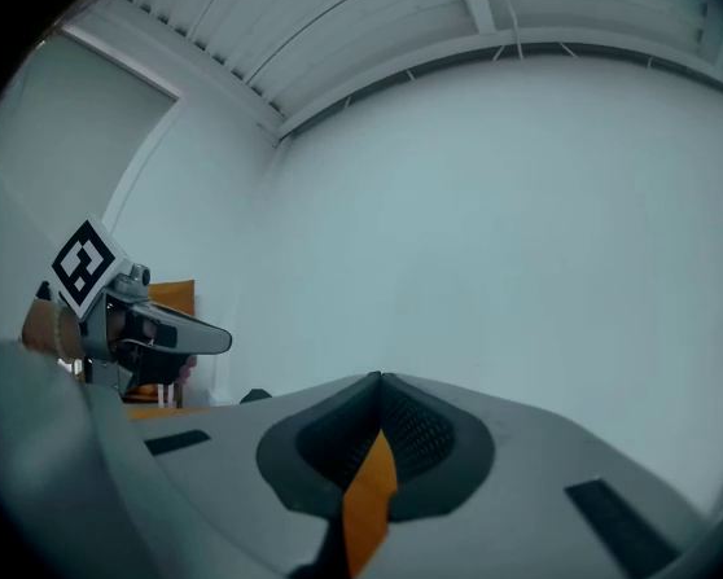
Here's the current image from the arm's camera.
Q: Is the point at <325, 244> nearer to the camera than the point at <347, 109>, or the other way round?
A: point at <325, 244>
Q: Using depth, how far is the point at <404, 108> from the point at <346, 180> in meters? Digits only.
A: 0.626
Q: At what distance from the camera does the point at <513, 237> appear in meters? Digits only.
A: 0.496
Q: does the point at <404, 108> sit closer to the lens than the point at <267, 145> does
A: yes
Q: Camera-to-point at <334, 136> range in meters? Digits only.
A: 1.242
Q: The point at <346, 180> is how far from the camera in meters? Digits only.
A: 1.002
